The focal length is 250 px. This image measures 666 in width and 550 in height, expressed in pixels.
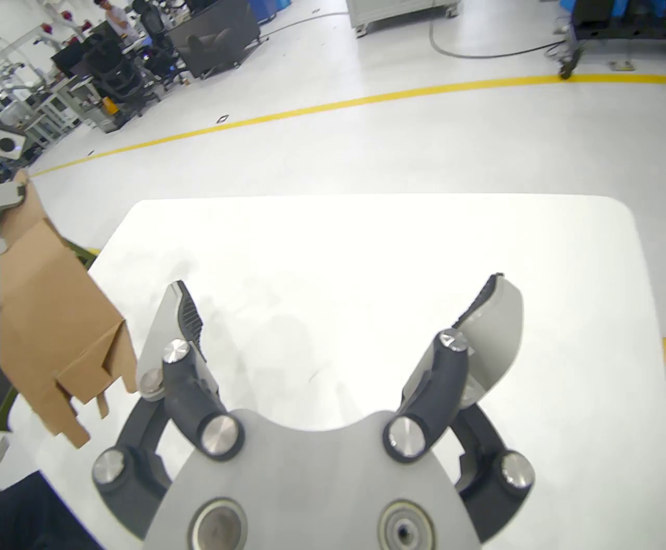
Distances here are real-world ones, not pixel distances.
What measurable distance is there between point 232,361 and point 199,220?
13.25 inches

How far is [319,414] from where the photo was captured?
0.287m

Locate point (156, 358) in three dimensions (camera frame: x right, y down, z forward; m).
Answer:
(-0.056, 0.032, 0.081)

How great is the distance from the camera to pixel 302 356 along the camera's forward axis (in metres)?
0.329

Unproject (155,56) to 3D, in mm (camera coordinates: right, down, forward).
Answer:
(-2177, -2707, 3030)

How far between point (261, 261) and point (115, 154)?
336.8cm

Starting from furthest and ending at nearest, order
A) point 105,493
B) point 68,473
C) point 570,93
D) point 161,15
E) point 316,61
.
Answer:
1. point 161,15
2. point 316,61
3. point 570,93
4. point 68,473
5. point 105,493

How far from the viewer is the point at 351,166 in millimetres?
1398

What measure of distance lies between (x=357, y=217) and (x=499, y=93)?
160.8cm

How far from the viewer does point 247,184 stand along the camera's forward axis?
1.599 m

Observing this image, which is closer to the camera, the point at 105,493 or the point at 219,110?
the point at 105,493

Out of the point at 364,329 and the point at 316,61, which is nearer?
the point at 364,329

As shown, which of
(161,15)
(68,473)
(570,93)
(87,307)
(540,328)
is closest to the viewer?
(87,307)

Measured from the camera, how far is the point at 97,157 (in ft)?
9.250

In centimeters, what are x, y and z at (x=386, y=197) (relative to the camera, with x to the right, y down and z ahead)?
(10.4, -10.9, 40.5)

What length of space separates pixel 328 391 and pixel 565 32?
2.197m

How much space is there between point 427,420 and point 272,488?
0.040 m

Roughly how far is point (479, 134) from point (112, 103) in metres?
4.063

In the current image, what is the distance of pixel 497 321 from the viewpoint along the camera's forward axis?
76 mm

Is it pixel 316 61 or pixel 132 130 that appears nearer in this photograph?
pixel 316 61

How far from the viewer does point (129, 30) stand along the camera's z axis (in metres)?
2.921

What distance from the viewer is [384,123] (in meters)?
1.514

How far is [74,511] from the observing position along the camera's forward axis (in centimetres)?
31.2
